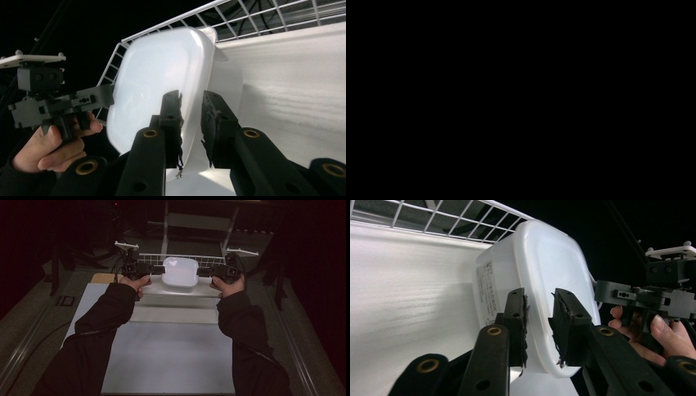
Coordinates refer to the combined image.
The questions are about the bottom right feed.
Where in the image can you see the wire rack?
(452,220)

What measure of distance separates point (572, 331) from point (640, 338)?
0.221 meters

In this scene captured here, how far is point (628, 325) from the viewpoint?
233 millimetres

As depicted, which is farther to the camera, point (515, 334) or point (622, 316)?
point (622, 316)

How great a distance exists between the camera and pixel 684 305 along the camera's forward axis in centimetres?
19.5

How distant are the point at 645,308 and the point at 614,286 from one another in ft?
0.165

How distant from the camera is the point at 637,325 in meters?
0.241

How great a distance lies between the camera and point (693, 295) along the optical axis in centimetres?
19.7

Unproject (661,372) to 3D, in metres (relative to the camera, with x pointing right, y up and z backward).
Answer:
(0.045, -0.024, -0.057)

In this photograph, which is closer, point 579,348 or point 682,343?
point 579,348

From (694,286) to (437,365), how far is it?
29.6 centimetres

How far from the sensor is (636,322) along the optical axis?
0.240 meters

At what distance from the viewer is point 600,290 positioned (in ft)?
0.639

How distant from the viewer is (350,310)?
0.680 feet

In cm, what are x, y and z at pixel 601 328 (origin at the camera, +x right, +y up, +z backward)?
(3.4, -1.3, -7.6)

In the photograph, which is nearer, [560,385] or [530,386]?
[530,386]

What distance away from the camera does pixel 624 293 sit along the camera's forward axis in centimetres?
19.5

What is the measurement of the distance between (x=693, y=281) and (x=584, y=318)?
0.233 metres
